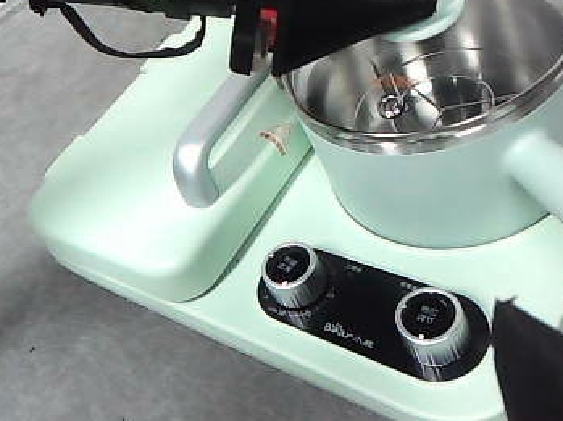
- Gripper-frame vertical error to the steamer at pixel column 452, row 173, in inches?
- You'd move 2.6 in down.
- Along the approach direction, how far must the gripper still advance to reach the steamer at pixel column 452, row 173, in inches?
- The steamer at pixel column 452, row 173: 8.8 in.
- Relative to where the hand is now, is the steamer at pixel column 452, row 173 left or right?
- Right, judging by the image.
